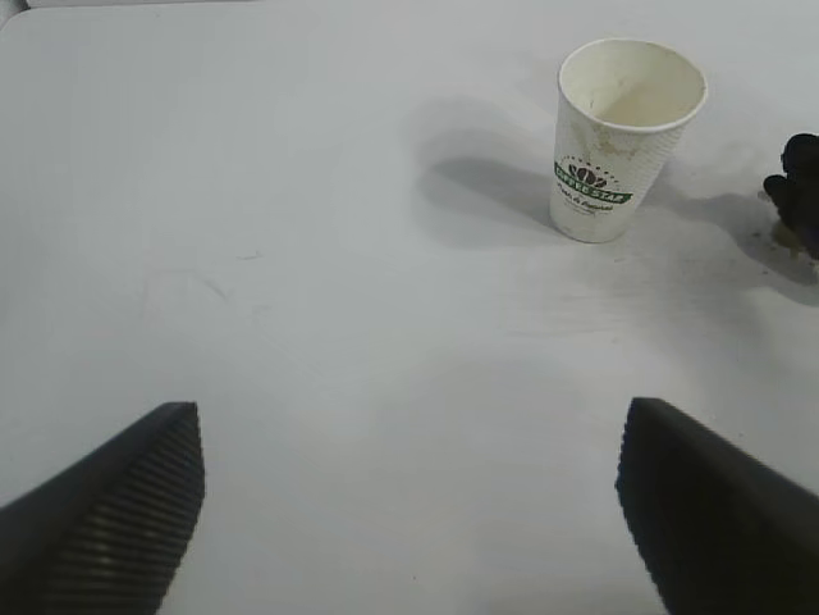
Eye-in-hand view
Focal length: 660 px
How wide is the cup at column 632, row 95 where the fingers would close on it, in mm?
roughly 74 millimetres
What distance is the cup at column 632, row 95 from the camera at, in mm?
roughly 420 millimetres
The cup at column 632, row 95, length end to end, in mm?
roughly 126 millimetres
